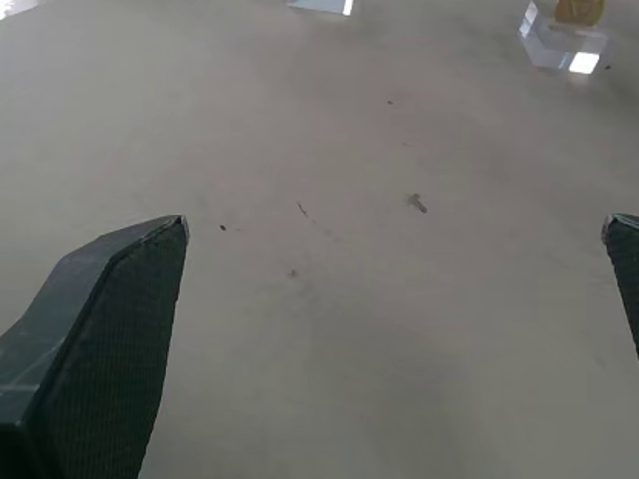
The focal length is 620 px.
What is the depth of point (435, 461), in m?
0.13
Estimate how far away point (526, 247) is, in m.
0.18
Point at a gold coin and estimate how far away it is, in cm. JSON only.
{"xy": [581, 0], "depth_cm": 26.6}
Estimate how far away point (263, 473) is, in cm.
11.7
